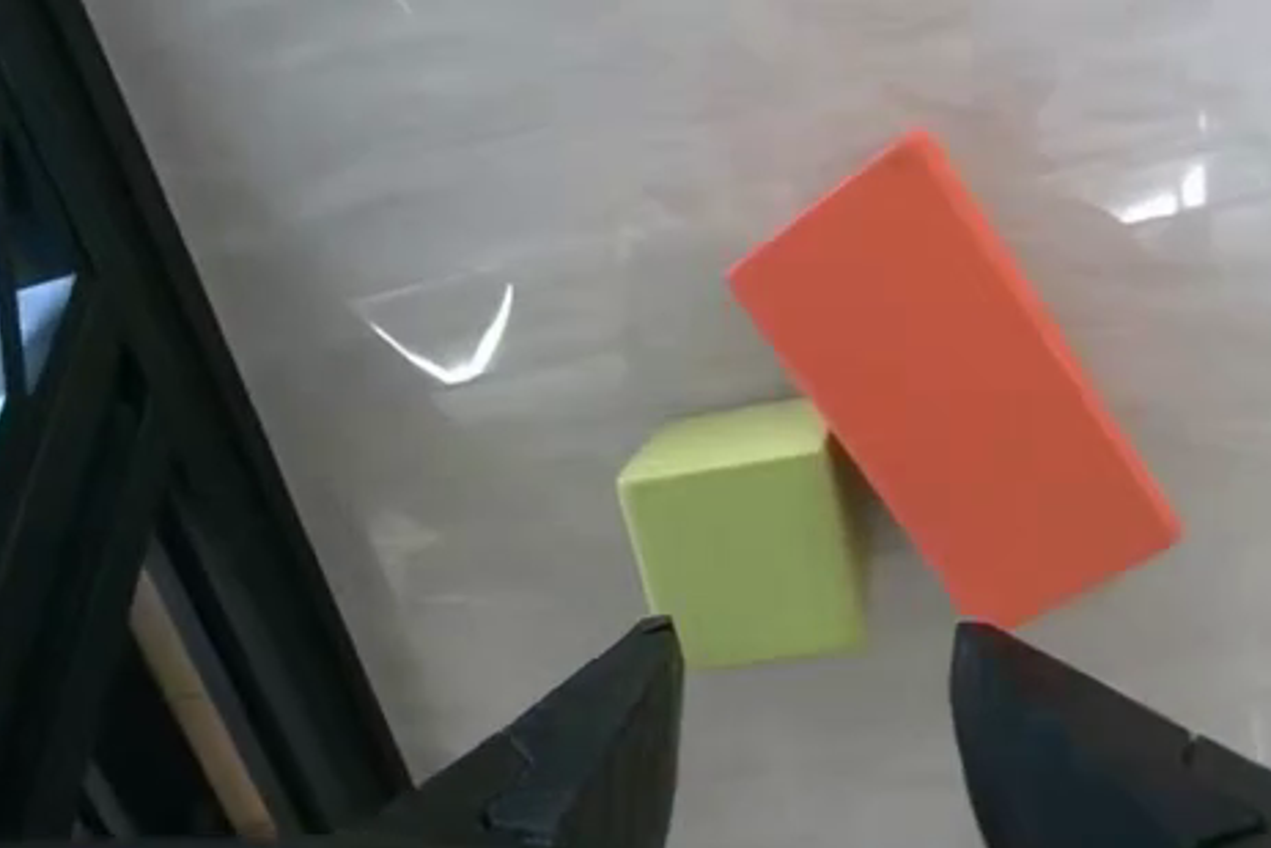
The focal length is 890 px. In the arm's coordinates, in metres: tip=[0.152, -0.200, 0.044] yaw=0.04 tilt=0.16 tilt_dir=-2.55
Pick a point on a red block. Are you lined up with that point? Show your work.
Red block: at (956, 382)
Spot straight below the gripper: (825, 610)
Gap right in the image ~ 0.015 m
Gap up in the image ~ 0.028 m
Image right, in the arm's axes = (cos(yaw), sin(yaw)) = (cos(0.04), sin(0.04)) = (0.999, 0.040)
Image up, in the arm's axes = (-sin(yaw), cos(yaw)) = (-0.040, 0.999)
Move = gap right * image right + gap up * image up = 0.015 * (0.999, 0.040) + 0.028 * (-0.040, 0.999) = (0.014, 0.029) m
Goal = tip + move = (0.152, -0.200) + (0.014, 0.029) = (0.166, -0.171) m
Distance to move = sqrt(0.014**2 + 0.029**2) = 0.032 m
Lined up (within 0.02 m)? 0.032 >= 0.02, so no
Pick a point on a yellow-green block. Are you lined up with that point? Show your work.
Yellow-green block: at (742, 536)
Spot straight below the gripper: (825, 610)
Gap right in the image ~ -0.012 m
Gap up in the image ~ 0.009 m
Image right, in the arm's axes = (cos(yaw), sin(yaw)) = (cos(0.04), sin(0.04)) = (0.999, 0.040)
Image up, in the arm's axes = (-sin(yaw), cos(yaw)) = (-0.040, 0.999)
Move = gap right * image right + gap up * image up = -0.012 * (0.999, 0.040) + 0.009 * (-0.040, 0.999) = (-0.012, 0.009) m
Goal = tip + move = (0.152, -0.200) + (-0.012, 0.009) = (0.140, -0.191) m
Distance to move = sqrt((-0.012)**2 + 0.009**2) = 0.015 m
Lined up (within 0.02 m)? 0.015 < 0.02, so yes
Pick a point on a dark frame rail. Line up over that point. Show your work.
Dark frame rail: at (17, 495)
Spot straight below the gripper: (825, 610)
Gap right in the image ~ -0.114 m
Gap up in the image ~ 0.014 m
Image right, in the arm's axes = (cos(yaw), sin(yaw)) = (cos(0.04), sin(0.04)) = (0.999, 0.040)
Image up, in the arm's axes = (-sin(yaw), cos(yaw)) = (-0.040, 0.999)
Move = gap right * image right + gap up * image up = -0.114 * (0.999, 0.040) + 0.014 * (-0.040, 0.999) = (-0.114, 0.009) m
Goal = tip + move = (0.152, -0.200) + (-0.114, 0.009) = (0.038, -0.191) m
Distance to move = sqrt((-0.114)**2 + 0.009**2) = 0.114 m
Lined up before the move (within 0.02 m)? 0.114 >= 0.02, so no
